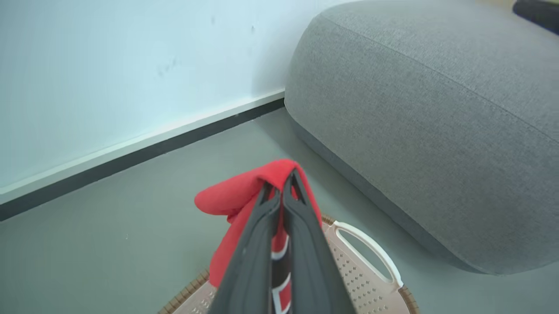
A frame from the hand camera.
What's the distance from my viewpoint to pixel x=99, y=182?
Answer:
45.9 centimeters
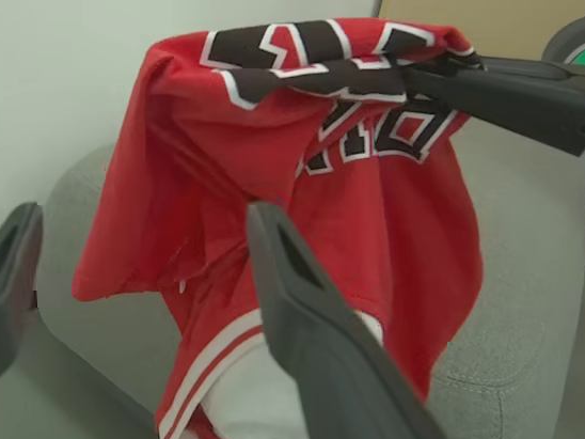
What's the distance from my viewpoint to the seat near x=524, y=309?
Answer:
54.0 centimeters
